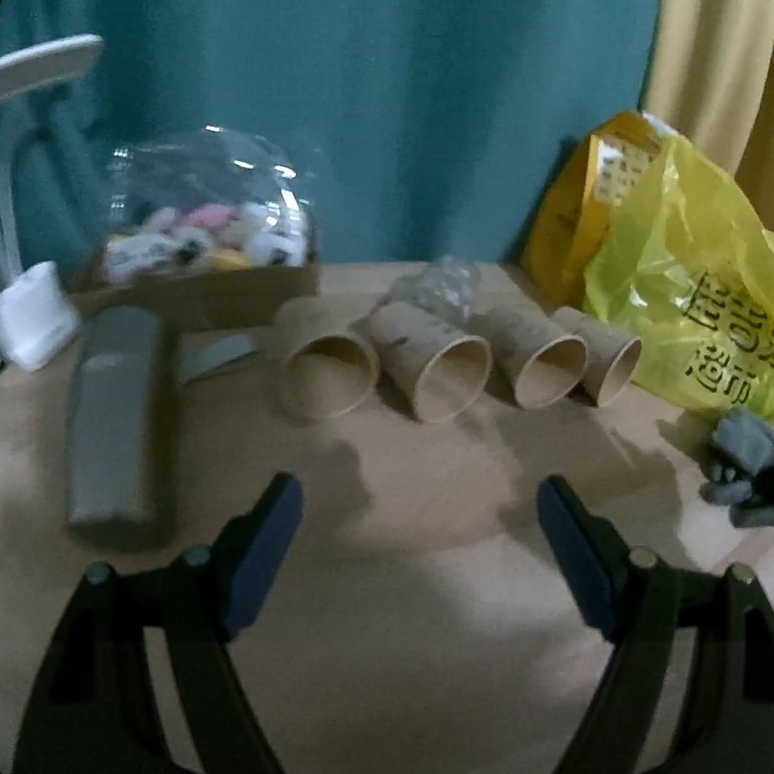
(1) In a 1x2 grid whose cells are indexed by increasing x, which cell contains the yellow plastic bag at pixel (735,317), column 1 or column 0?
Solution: column 1
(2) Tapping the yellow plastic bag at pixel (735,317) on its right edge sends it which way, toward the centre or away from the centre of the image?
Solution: toward the centre
